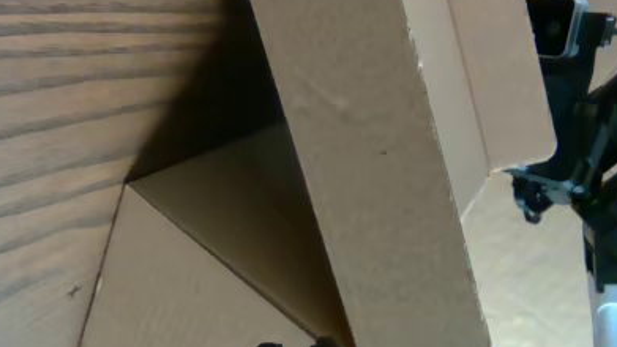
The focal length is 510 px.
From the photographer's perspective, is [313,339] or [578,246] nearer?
[313,339]

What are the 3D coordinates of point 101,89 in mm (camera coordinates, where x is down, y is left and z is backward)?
(-23, 56, -136)

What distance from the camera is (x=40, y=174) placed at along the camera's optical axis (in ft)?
0.441

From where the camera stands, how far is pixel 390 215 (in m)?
0.125

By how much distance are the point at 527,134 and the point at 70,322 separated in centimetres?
24.9

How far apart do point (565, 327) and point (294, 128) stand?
3.099 feet

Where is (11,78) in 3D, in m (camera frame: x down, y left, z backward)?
(-0.021, 0.065, -0.110)

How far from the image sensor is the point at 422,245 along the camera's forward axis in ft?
0.405

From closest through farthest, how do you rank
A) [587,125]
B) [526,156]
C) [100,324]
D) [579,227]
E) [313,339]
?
[313,339] → [100,324] → [526,156] → [587,125] → [579,227]

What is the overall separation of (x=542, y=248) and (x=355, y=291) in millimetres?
855

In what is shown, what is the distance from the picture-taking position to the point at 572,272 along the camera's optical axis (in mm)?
877

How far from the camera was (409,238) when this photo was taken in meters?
0.125

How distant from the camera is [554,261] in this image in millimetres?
887

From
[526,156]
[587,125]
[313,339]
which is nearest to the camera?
[313,339]

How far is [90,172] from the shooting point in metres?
0.153

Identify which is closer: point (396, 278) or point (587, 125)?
point (396, 278)

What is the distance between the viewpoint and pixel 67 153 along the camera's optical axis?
13.9cm

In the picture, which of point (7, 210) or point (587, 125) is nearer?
point (7, 210)

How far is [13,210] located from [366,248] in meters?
0.094

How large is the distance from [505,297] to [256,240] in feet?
2.914

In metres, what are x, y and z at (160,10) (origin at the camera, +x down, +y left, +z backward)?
(-0.044, 0.040, -0.138)

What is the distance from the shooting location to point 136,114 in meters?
0.155

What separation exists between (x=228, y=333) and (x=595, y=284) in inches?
14.20
